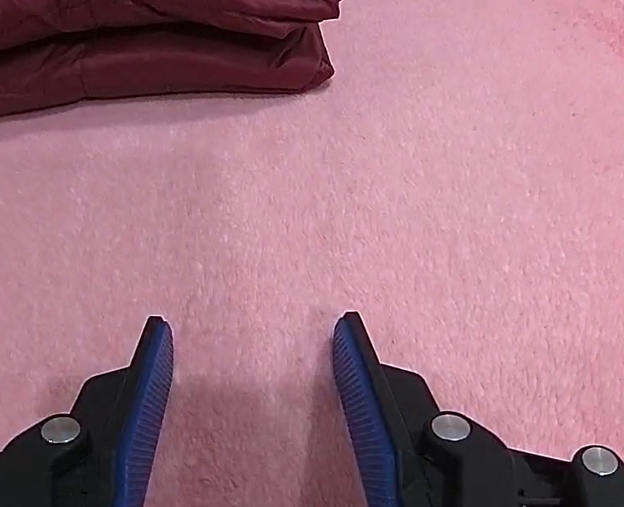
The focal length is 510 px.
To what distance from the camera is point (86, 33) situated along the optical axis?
0.160m

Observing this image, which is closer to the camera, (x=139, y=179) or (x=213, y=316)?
(x=213, y=316)

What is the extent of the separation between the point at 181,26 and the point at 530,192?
13.6cm

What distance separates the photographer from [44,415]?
0.116 m

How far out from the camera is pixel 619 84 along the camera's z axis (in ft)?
0.693

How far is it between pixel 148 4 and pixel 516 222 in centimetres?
14.0

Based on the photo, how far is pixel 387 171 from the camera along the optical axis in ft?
0.554

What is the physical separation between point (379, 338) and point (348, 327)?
0.79 inches

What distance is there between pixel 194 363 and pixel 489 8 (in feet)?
0.764

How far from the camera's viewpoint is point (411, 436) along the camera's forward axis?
83 millimetres

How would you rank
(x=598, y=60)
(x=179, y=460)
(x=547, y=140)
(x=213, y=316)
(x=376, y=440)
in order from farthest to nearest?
(x=598, y=60) > (x=547, y=140) > (x=213, y=316) > (x=179, y=460) > (x=376, y=440)

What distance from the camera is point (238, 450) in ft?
0.380

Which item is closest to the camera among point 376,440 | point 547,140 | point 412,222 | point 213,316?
point 376,440

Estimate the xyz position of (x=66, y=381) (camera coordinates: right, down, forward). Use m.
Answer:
(-0.063, 0.035, 0.122)

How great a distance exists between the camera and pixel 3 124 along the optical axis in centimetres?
17.5

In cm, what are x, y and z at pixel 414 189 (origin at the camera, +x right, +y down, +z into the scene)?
(3.4, -2.0, 16.4)

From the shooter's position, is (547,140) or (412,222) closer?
(412,222)

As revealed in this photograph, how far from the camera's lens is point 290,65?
0.178m

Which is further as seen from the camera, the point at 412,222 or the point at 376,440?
the point at 412,222

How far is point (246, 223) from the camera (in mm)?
154

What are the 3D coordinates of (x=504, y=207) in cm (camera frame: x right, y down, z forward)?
(6.5, -1.4, 16.2)

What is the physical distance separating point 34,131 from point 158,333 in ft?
0.375

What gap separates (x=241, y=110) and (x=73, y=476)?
0.145m
